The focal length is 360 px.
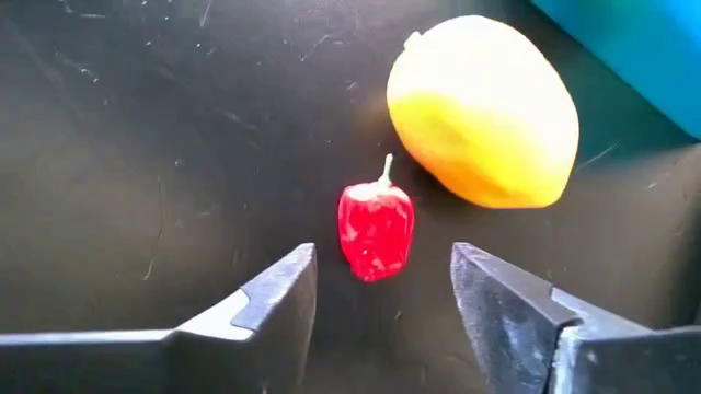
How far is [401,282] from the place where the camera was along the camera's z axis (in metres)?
0.147

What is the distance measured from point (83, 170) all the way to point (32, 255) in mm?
33

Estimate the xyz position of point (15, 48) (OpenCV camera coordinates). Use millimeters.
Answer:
(-124, -55, 129)

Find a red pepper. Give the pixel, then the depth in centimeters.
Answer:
(376, 228), 12.8 centimeters

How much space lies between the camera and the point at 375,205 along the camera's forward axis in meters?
0.127

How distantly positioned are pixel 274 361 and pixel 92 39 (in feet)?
0.470

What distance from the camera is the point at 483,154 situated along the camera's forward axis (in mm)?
117

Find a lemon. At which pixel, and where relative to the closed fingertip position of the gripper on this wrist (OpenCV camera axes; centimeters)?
[485,113], offset (3.0, -4.5, 0.3)

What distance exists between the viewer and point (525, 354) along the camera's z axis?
6.9 cm

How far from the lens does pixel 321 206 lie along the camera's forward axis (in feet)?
0.474

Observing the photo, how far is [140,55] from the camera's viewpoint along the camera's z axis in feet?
0.454

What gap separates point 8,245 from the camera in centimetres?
11.9

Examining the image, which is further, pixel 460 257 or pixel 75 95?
pixel 75 95

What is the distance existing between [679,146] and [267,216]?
219 mm

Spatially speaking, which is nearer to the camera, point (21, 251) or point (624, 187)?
point (21, 251)

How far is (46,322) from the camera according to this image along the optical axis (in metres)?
0.117

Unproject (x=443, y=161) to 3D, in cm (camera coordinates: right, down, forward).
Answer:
(3.1, -1.3, 12.7)

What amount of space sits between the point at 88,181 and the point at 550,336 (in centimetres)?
14.9

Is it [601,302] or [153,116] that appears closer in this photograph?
[153,116]
